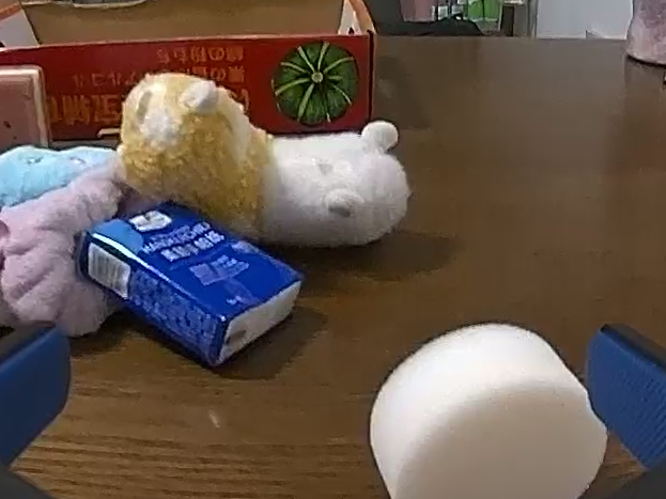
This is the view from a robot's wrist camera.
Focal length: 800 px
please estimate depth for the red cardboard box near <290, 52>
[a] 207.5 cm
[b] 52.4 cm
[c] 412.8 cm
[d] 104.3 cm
[b]
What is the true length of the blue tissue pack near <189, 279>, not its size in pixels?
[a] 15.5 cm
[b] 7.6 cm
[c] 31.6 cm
[b]
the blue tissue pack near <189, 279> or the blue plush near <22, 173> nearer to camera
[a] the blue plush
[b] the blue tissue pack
[b]
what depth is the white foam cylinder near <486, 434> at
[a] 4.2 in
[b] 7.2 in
[b]
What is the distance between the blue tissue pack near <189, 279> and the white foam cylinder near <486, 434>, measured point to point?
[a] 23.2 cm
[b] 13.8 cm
[b]
